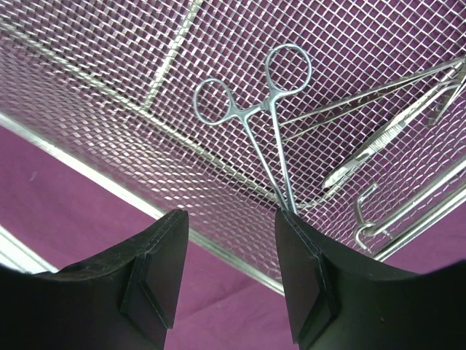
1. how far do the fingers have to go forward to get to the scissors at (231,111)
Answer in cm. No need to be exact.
8
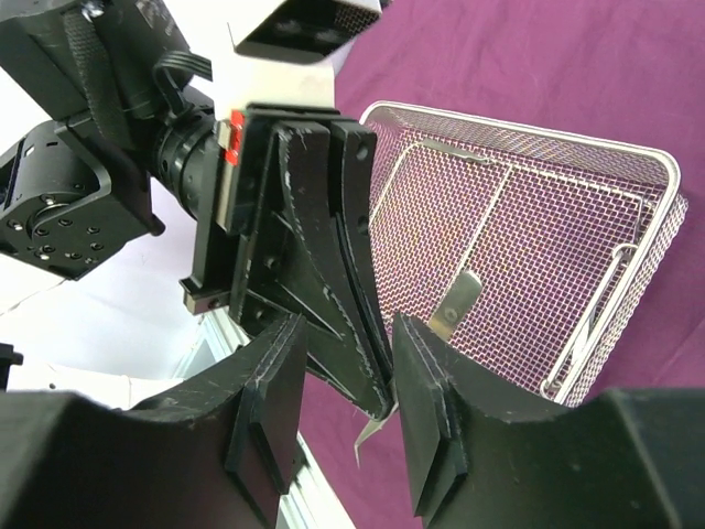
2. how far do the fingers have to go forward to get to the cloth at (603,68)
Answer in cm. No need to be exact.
32
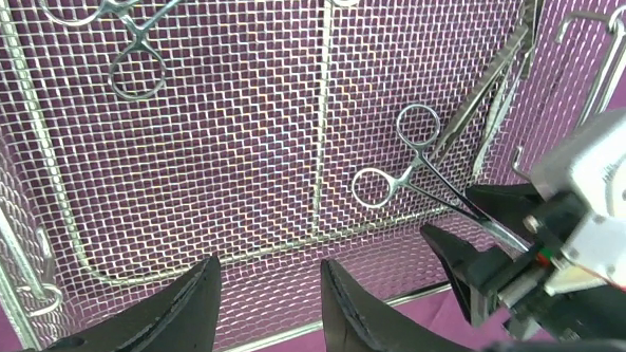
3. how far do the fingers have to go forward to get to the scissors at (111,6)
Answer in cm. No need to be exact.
11
